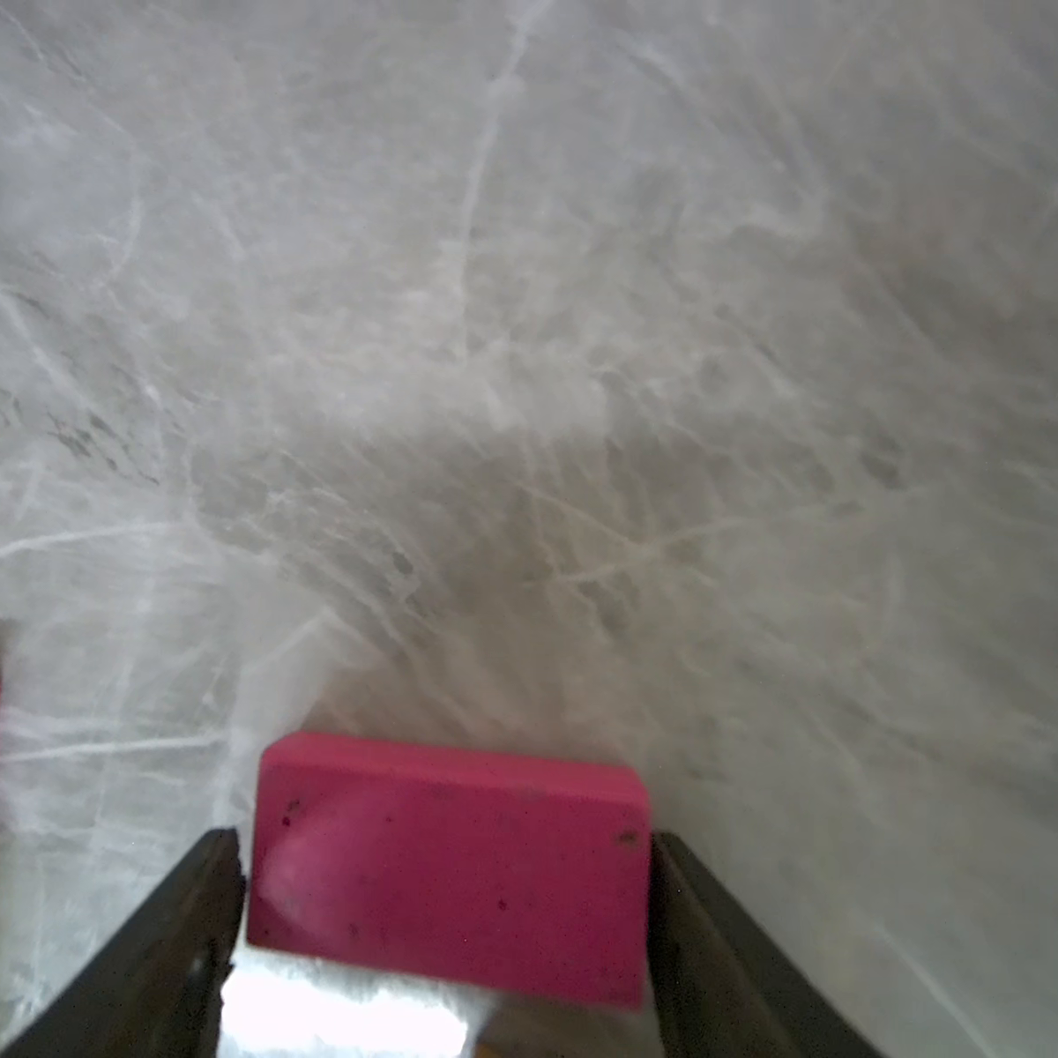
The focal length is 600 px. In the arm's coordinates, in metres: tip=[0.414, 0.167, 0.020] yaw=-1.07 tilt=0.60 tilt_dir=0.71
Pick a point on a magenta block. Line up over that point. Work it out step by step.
Magenta block: at (456, 865)
Spot straight below the gripper: (444, 867)
Error right in the picture ≈ 0.003 m
Error up in the picture ≈ 0.003 m
Picture right, in the arm's axes = (cos(yaw), sin(yaw)) = (cos(-1.07), sin(-1.07)) = (0.480, -0.877)
Picture up, in the arm's axes = (-sin(yaw), cos(yaw)) = (0.877, 0.480)
Move = error right × picture right + error up × picture up = 0.003 × (0.480, -0.877) + 0.003 × (0.877, 0.480) = (0.004, -0.001) m
Goal = tip + move = (0.414, 0.167) + (0.004, -0.001) = (0.418, 0.166) m
Length of the move = √(0.004² + (-0.001)²) = 0.004 m
Lined up before the move (within 0.02 m)? 0.004 < 0.02, so yes
